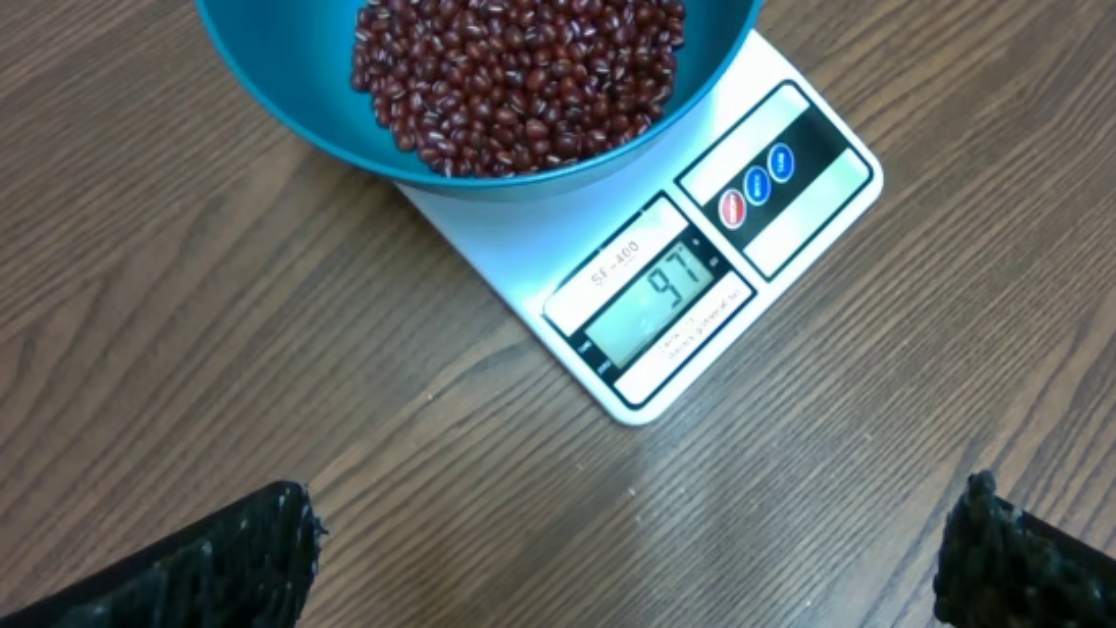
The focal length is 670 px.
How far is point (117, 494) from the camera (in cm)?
24.6
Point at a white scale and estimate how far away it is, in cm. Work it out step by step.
Pixel: (639, 266)
Edges: (518, 313), (790, 63)
Size in pixels = √((790 − 518)² + (313 − 63)²) = 369 px
Real size ≈ 15.1 cm
Depth = focal length × real size ÷ size in pixels = 670 × 15.1 ÷ 369 = 27.4 cm
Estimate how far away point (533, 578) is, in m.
0.25
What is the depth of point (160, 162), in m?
0.27
